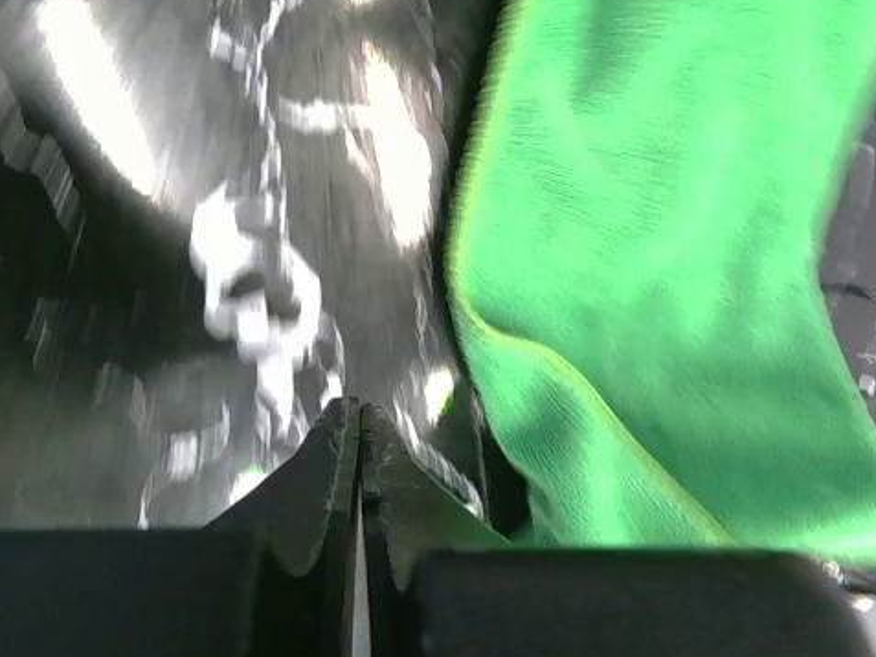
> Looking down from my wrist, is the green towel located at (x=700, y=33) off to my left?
Nope.
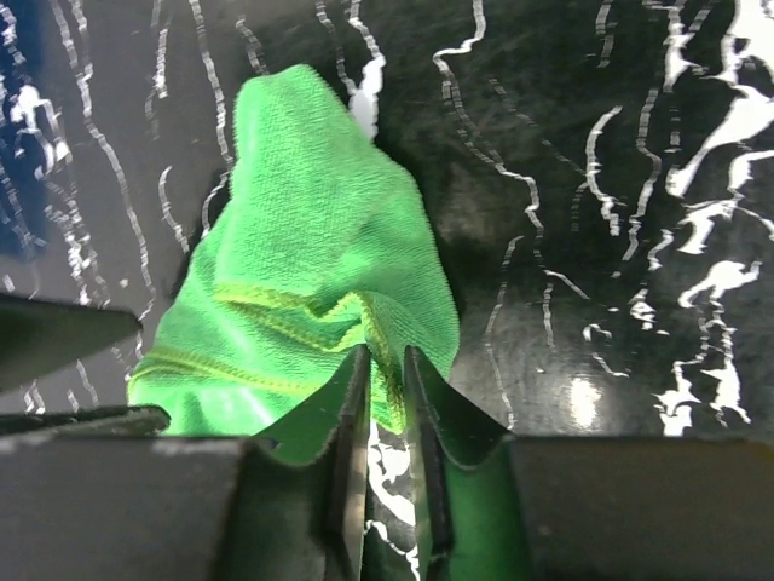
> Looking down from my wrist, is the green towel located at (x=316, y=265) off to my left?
Yep.
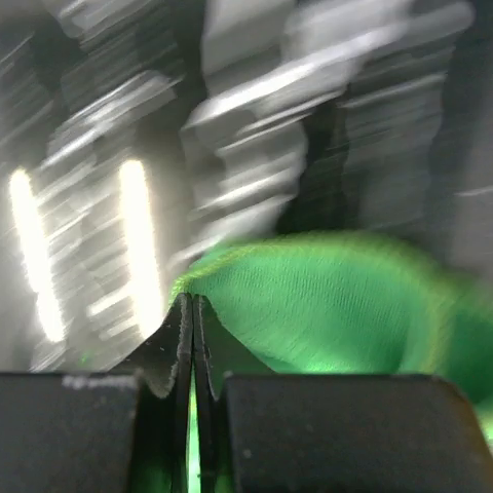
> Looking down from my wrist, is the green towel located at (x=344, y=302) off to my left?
Nope.
